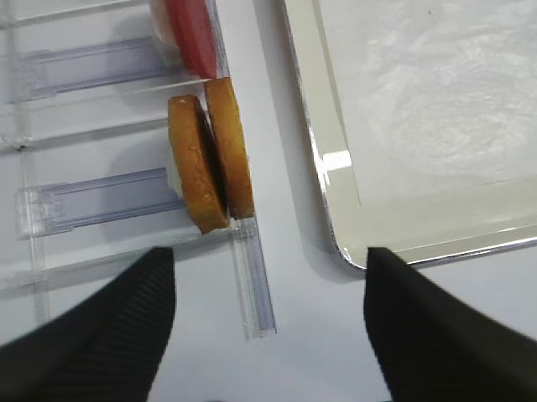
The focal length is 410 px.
(1) How far off is the tray located at [450, 213] from the hand's fingertips?
Solution: 26.0 cm
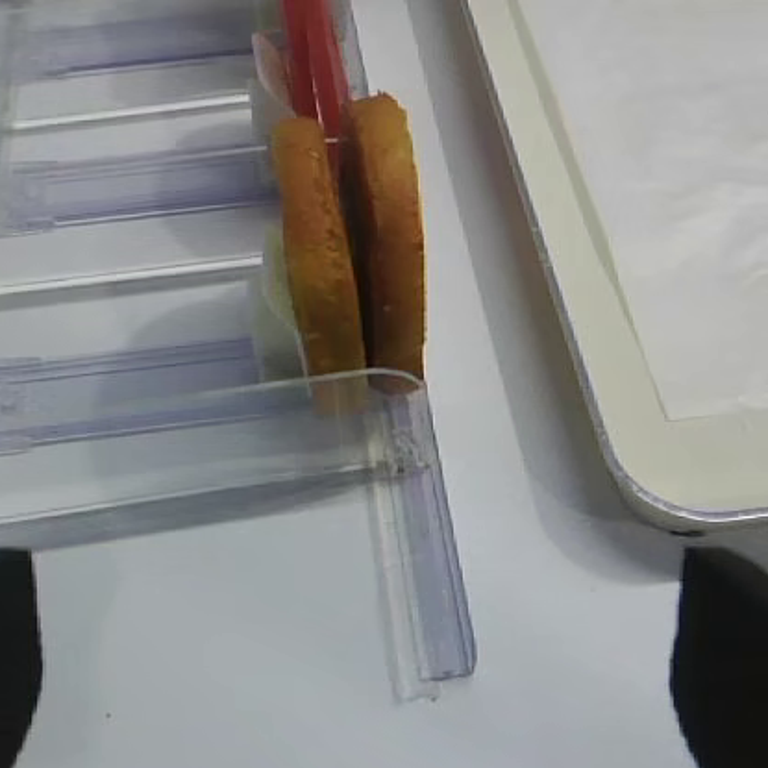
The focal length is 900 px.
(2) How far off is the tray located at [733, 470] from the hand's fingertips?
Solution: 23.1 cm
